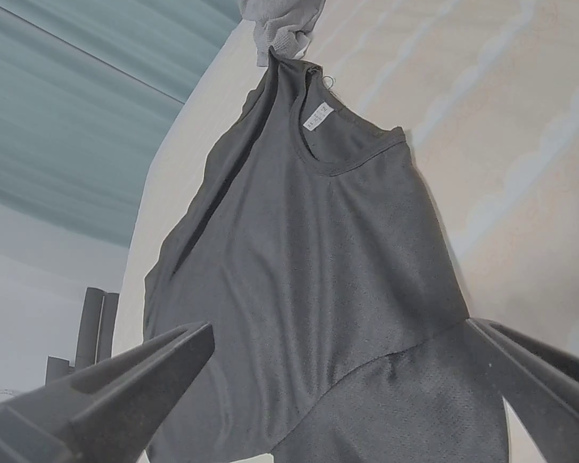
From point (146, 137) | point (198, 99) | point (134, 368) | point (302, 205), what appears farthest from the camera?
point (146, 137)

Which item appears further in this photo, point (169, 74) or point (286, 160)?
point (169, 74)

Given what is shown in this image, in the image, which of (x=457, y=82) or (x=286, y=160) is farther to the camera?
(x=286, y=160)

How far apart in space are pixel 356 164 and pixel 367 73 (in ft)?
0.35

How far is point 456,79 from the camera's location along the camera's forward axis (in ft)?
0.49

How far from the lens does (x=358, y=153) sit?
0.658ft

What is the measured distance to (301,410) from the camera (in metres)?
0.18

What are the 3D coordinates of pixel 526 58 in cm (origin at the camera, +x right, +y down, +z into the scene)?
(14.4, -10.3, 10.9)

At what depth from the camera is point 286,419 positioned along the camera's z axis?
187 millimetres

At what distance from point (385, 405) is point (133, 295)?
84.2cm

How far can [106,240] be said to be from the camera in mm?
2446

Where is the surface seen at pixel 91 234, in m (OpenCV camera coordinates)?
(-1.849, 0.084, 2.341)

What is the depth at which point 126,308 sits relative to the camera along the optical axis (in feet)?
2.77

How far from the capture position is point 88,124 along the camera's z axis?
155.8 cm

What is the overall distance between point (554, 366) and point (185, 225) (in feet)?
1.60

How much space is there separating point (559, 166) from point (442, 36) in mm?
147

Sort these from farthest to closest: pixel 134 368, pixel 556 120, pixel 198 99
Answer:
pixel 198 99
pixel 556 120
pixel 134 368

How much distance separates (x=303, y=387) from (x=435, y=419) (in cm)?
9.4

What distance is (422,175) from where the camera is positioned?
0.16 meters

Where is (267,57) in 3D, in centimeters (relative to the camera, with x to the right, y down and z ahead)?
(-4.1, -26.3, 37.4)

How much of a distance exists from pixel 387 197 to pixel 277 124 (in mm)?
203

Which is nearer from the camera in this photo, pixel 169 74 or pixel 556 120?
pixel 556 120

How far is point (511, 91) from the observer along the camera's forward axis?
117 mm
